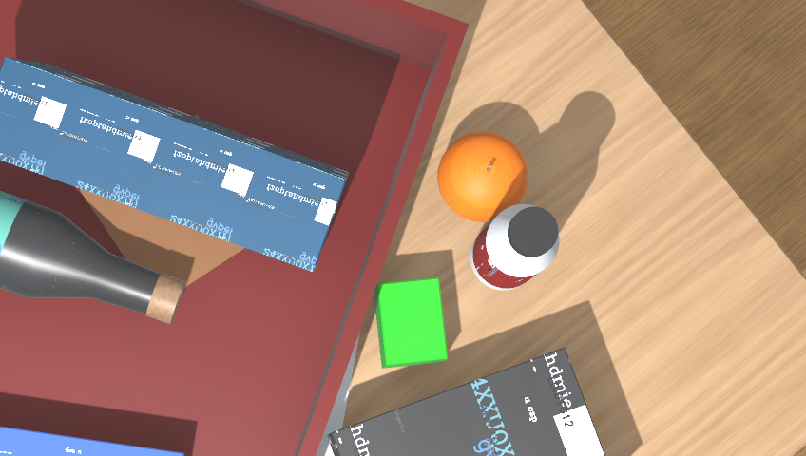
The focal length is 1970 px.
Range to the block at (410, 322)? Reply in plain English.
About 1.30 m from the camera.
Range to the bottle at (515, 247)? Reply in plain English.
About 1.21 m from the camera.
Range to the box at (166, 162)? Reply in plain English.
About 1.18 m from the camera.
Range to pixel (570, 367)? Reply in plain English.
About 1.28 m from the camera.
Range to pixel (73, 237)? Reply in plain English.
About 1.28 m from the camera.
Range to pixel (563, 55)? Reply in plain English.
About 1.38 m from the camera.
